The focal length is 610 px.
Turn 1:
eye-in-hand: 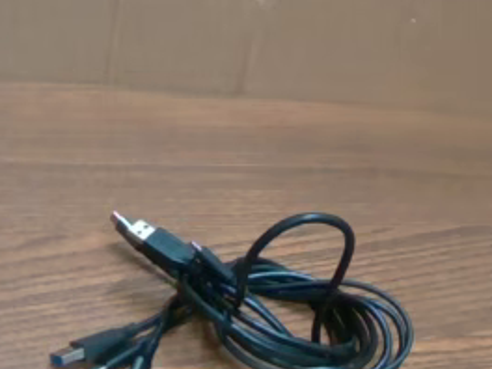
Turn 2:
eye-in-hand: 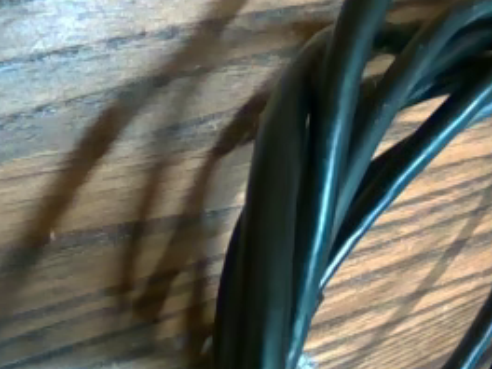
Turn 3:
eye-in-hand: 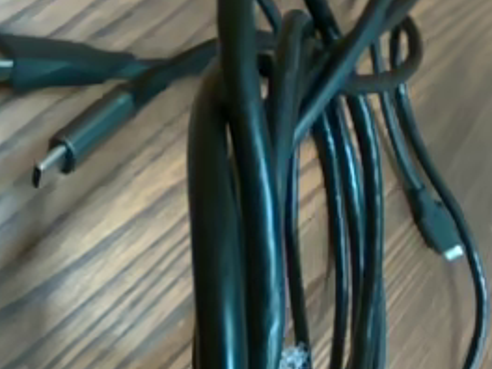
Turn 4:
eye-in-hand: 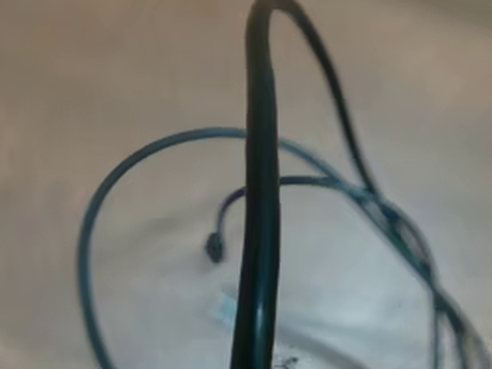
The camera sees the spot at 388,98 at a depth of 488 mm.
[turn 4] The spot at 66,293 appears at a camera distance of 431 mm.
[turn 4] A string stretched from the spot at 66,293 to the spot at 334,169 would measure 219 mm.
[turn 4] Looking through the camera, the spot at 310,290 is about 439 mm away.
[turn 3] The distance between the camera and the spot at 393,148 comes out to 253 mm.
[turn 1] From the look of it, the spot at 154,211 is 439 mm from the camera.
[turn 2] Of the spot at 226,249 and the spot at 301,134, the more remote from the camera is the spot at 226,249.
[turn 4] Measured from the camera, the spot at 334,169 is 468 mm away.
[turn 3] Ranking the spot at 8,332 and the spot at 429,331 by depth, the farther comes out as the spot at 429,331.
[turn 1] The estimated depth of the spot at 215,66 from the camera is 647 mm.
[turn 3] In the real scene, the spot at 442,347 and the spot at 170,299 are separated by 157 mm, point to point.
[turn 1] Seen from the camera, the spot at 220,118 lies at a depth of 607 mm.
